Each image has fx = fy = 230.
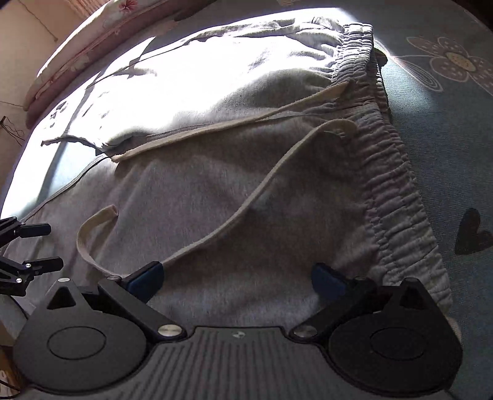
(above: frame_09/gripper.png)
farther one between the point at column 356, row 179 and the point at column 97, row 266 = the point at column 97, row 266
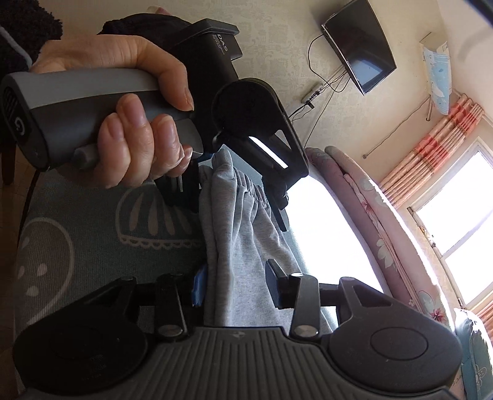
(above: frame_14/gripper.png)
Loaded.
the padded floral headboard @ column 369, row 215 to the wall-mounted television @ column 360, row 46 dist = 116.4 centimetres
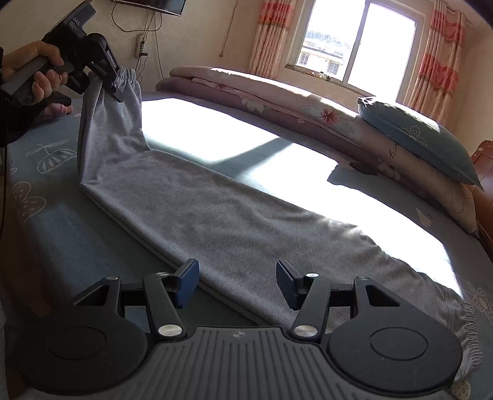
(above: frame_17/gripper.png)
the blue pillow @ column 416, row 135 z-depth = 72.8 centimetres
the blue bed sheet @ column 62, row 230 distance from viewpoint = 23.7 centimetres
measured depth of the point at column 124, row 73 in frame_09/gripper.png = 39.5 centimetres
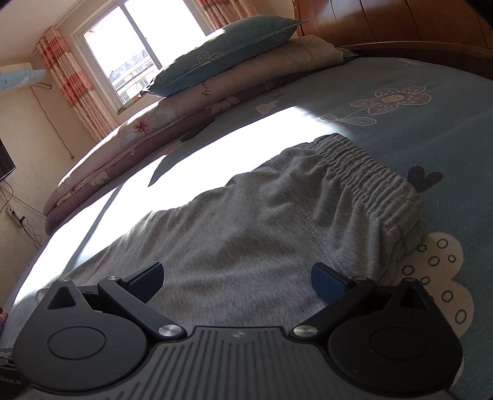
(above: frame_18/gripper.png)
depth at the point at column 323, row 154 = 21.0 centimetres
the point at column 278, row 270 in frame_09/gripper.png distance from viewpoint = 14.2 centimetres
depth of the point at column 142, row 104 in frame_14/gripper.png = 11.0 centimetres
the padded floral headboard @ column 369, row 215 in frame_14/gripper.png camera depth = 95.8 centimetres
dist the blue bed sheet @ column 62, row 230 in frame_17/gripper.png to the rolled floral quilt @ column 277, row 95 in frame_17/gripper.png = 107.3 centimetres
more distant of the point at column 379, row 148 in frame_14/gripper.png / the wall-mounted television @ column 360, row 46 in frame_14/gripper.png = the point at column 379, row 148 in frame_14/gripper.png
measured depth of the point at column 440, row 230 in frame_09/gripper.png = 11.2 centimetres
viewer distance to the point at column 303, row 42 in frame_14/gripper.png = 112.4 centimetres
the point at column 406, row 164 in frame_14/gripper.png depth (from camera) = 204.8 centimetres
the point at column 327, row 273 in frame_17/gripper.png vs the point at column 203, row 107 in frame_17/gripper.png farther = the point at column 203, row 107 in frame_17/gripper.png
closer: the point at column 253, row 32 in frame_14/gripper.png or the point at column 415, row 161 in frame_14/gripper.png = the point at column 253, row 32 in frame_14/gripper.png
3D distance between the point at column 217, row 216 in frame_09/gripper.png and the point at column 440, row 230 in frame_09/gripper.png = 16.4 centimetres
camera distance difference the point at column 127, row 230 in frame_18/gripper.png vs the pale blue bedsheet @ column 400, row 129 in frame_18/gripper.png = 17.3 centimetres
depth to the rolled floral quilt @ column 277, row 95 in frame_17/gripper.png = 102.0 centimetres
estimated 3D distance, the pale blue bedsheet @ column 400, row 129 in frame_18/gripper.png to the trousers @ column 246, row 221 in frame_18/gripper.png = 23.6 centimetres
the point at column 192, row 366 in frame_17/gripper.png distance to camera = 4.4 centimetres
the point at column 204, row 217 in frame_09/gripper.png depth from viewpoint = 17.4 centimetres
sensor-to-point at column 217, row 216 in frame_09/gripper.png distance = 17.0 centimetres
